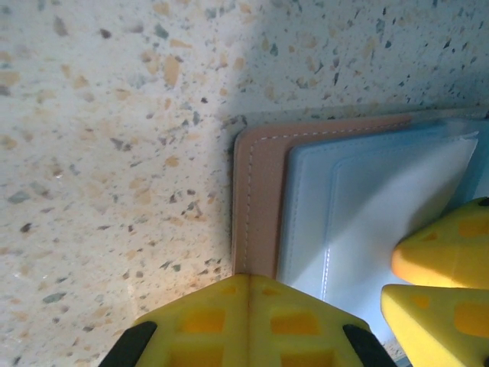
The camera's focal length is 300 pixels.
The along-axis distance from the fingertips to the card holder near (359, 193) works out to 1.6 centimetres.
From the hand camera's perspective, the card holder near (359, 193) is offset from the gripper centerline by 2.7 centimetres up.
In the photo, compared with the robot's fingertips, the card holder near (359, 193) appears higher.
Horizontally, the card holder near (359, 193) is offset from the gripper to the right.
